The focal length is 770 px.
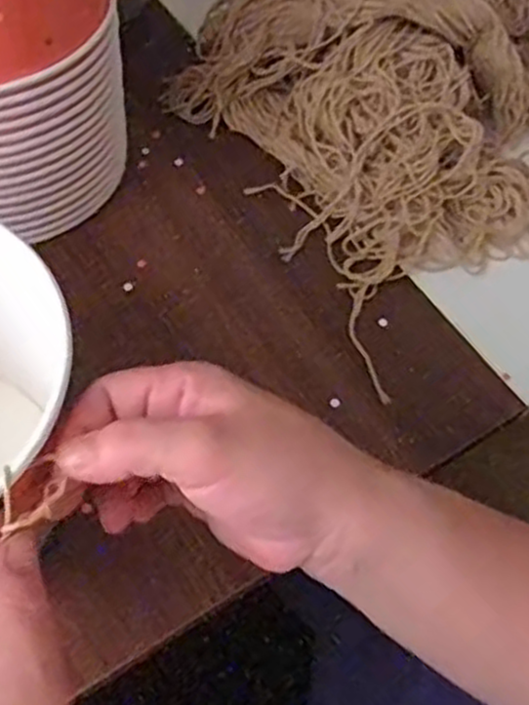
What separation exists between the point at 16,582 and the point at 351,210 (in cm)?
32.8

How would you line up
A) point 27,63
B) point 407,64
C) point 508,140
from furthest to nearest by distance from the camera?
point 508,140 > point 407,64 > point 27,63

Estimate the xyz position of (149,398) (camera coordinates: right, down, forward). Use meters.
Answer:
(-0.044, 0.017, 0.297)

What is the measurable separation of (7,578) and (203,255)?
0.908 feet

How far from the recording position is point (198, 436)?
26.5 centimetres

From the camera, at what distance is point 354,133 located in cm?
49.6

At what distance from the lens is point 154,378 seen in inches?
11.69

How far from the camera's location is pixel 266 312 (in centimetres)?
47.1

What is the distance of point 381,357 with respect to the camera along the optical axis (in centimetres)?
46.2

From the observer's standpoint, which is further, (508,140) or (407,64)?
(508,140)

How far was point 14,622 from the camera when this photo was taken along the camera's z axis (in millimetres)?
243

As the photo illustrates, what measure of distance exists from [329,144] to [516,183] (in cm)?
12.6

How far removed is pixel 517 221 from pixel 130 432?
0.349m

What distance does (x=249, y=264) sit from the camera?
1.597ft

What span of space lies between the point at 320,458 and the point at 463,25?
14.45 inches

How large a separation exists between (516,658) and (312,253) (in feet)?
0.876

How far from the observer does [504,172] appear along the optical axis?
509mm

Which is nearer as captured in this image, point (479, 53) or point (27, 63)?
point (27, 63)

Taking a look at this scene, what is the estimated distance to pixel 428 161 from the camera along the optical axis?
1.601ft

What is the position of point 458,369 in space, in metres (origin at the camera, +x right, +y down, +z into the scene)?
(0.116, 0.009, 0.469)

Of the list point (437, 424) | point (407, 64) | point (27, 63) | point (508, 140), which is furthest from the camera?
point (508, 140)

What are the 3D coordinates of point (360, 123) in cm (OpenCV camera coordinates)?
(6.2, -14.9, 49.6)
